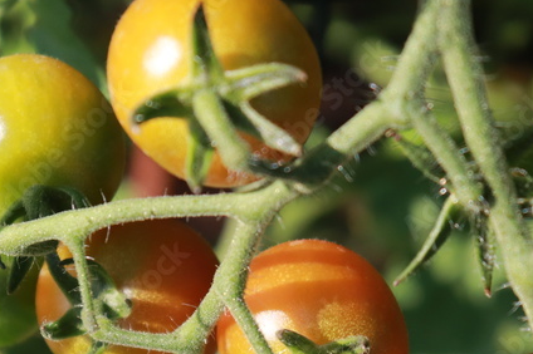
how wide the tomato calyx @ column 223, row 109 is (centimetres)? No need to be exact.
2 centimetres
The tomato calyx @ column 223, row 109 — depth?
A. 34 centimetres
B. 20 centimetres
B.
